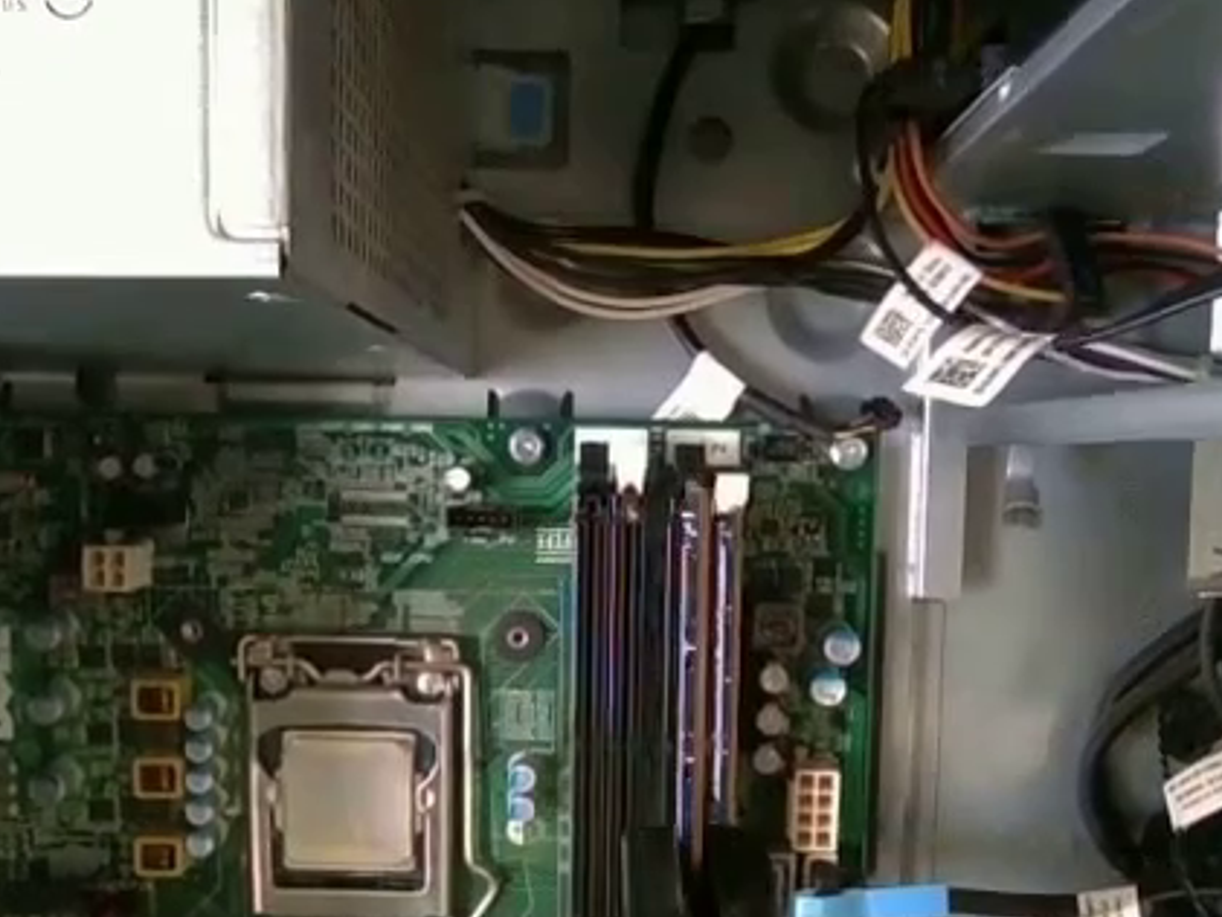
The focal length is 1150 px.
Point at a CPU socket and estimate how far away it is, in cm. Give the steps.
Location: (361, 726)
Edges: (251, 780), (465, 780)
Size in pixels = 465 − 251 = 214 px
True size ≈ 4.9 cm
Distance from the camera = focal length × true size ÷ size in pixels = 1150 × 4.9 ÷ 214 = 26.3 cm
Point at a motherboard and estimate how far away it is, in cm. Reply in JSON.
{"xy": [271, 697], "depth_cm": 26.0}
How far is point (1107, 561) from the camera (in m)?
0.28
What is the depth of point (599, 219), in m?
0.26
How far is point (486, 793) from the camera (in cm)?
26.6
